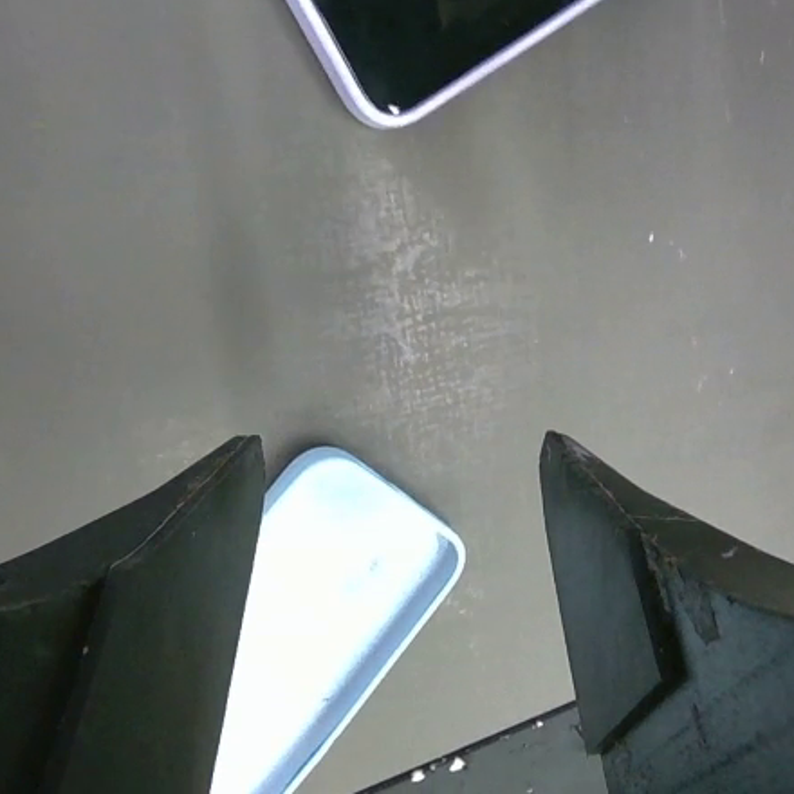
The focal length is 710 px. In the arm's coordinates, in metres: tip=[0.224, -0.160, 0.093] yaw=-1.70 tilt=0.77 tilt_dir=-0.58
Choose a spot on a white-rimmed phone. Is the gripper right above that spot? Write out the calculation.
White-rimmed phone: pixel (408, 13)
Going straight down, the gripper lands at: (305, 378)
Error right in the picture ≈ 0.029 m
Error up in the picture ≈ 0.105 m
Picture right, in the arm's axes = (cos(yaw), sin(yaw)) = (cos(-1.70), sin(-1.70)) = (-0.129, -0.992)
Picture up, in the arm's axes = (-sin(yaw), cos(yaw)) = (0.992, -0.129)
Move = error right * picture right + error up * picture up = 0.029 * (-0.129, -0.992) + 0.105 * (0.992, -0.129) = (0.100, -0.042) m
New position = tip + move = (0.224, -0.160) + (0.100, -0.042) = (0.324, -0.202) m
Distance to move = sqrt(0.100^2 + (-0.042)^2) = 0.108 m
Lined up (within 0.02 m)? 0.108 >= 0.02, so no
